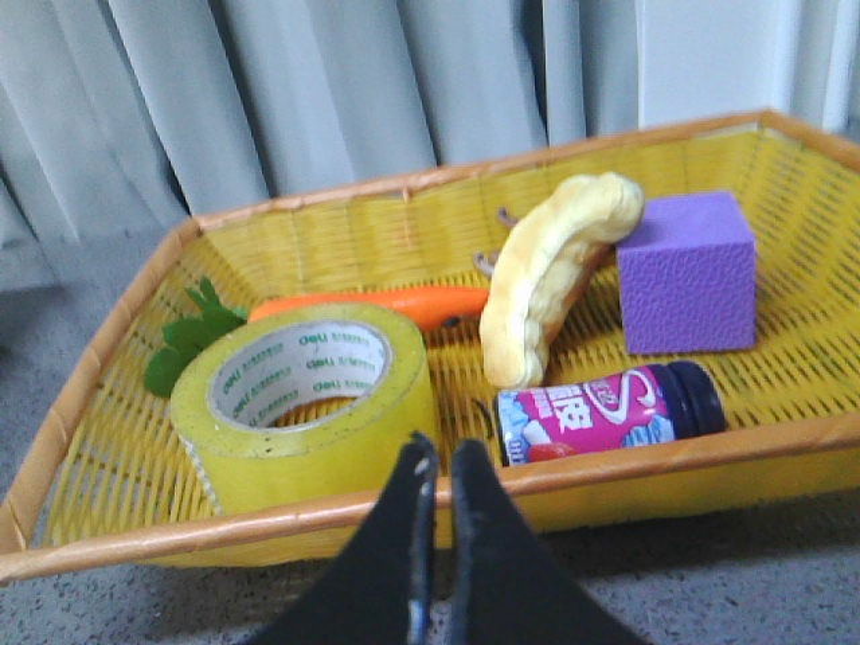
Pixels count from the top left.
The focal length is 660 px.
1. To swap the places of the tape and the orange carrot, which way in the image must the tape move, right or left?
right
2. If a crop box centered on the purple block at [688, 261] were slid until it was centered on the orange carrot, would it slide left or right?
left
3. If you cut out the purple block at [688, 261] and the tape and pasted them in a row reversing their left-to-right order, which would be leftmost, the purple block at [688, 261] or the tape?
the purple block
